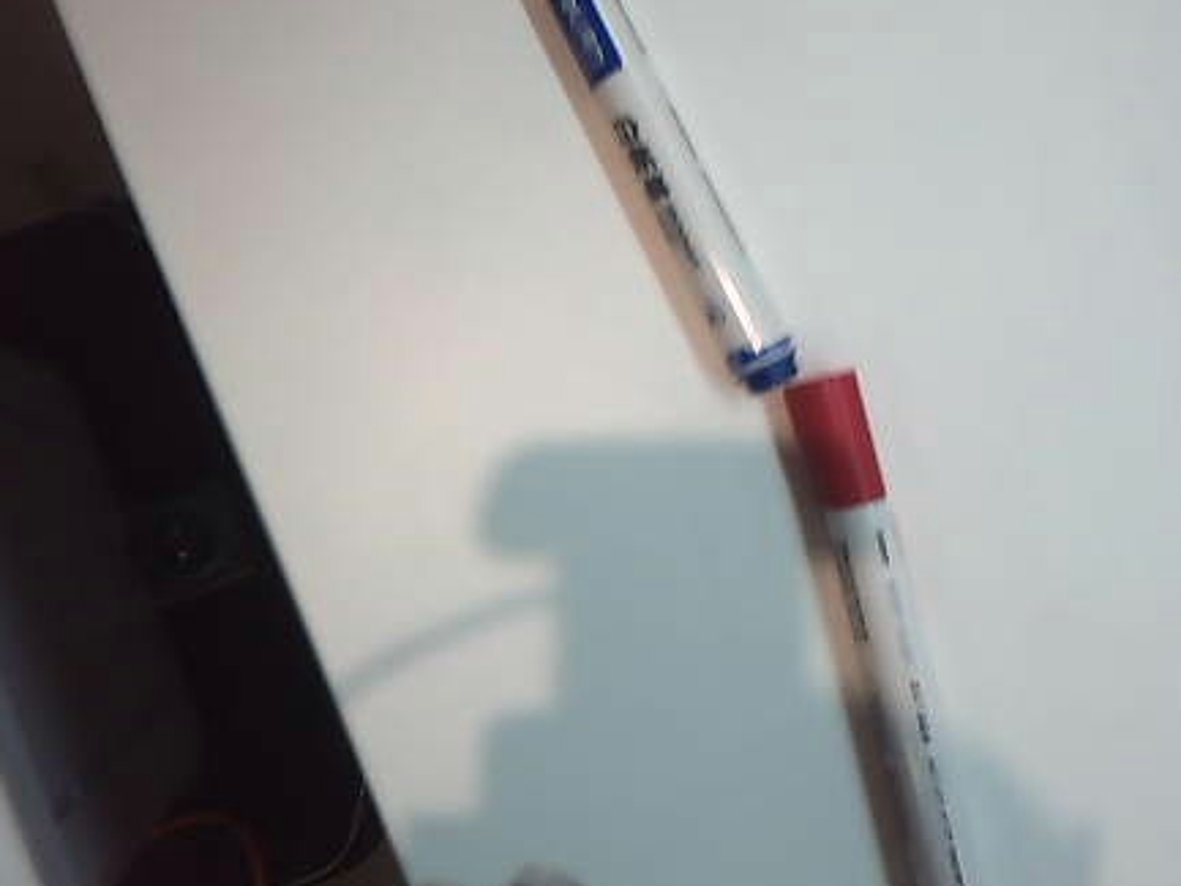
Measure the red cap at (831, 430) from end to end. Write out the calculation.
True span ≈ 3.1 cm
Opposite edges: (817, 376), (851, 505)
Span in pixels = √((851 − 817)² + (505 − 376)²) = 133 px
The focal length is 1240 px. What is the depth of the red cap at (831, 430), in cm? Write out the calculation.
Distance = focal length × true span ÷ span in pixels = 1240 × 3.1 ÷ 133 = 28.9 cm
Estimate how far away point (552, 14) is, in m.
0.294
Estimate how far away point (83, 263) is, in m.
0.936
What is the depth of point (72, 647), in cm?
70.7
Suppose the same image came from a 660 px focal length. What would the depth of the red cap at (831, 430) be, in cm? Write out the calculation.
Distance = focal length × true span ÷ span in pixels = 660 × 3.1 ÷ 133 = 15.4 cm
